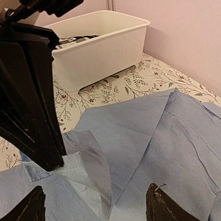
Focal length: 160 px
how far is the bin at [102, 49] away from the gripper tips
0.383m.
